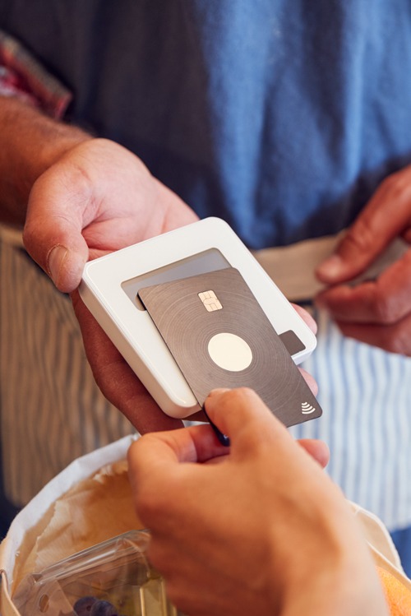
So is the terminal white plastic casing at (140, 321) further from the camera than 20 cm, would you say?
Yes.

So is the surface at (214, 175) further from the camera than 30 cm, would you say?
Yes.

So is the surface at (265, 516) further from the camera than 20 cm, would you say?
Yes.

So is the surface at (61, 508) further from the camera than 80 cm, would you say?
No.

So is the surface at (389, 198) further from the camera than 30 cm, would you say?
Yes.

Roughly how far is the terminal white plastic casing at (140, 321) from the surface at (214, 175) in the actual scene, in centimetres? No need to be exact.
About 15 cm, straight-line.

